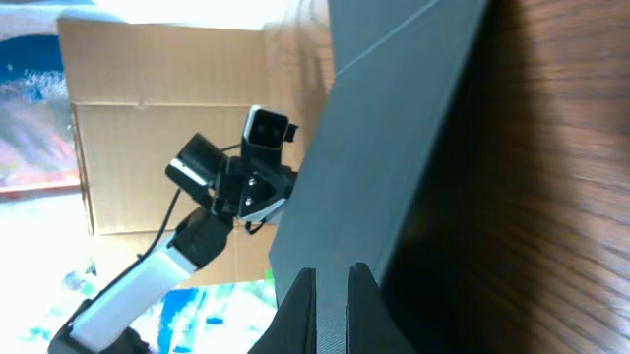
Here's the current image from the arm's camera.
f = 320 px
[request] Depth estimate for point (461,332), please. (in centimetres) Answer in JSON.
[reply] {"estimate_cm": 15.5}
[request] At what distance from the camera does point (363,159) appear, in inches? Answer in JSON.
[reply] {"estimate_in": 6.3}
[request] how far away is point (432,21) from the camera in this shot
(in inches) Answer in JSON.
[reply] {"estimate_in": 5.5}
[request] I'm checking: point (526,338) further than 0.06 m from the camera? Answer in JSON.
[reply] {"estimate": true}
